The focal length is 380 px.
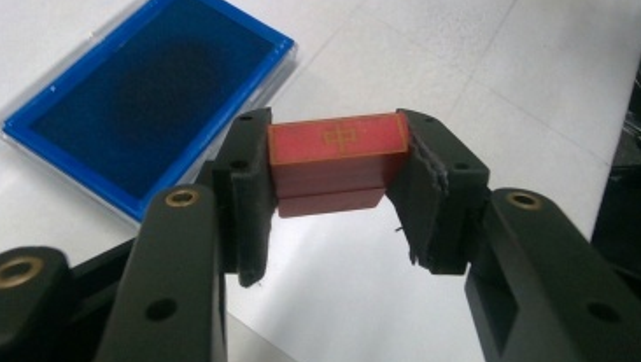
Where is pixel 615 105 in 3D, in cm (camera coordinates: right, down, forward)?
(21.1, -5.4, 27.8)

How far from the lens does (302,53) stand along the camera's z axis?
0.239m

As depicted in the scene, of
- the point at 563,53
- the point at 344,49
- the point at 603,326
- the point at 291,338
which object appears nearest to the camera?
the point at 603,326

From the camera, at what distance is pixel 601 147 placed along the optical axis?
25.9cm

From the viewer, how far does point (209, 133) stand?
0.621 ft

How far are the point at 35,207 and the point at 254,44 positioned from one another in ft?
0.459

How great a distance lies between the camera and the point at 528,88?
0.875 ft

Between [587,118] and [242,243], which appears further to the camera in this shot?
[587,118]

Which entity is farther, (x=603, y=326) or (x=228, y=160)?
(x=228, y=160)

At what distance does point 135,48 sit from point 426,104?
174mm

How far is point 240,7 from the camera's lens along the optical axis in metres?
0.243

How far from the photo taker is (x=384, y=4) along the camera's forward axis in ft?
0.888

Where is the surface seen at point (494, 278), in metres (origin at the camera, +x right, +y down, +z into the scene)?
(0.033, 0.019, 0.073)

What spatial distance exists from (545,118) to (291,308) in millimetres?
210

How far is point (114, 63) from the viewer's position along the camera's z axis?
0.641 feet

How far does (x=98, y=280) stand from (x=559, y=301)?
73mm

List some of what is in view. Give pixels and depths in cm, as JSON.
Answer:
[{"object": "red stamp", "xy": [337, 160], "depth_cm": 7.8}]

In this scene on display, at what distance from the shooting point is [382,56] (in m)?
0.251
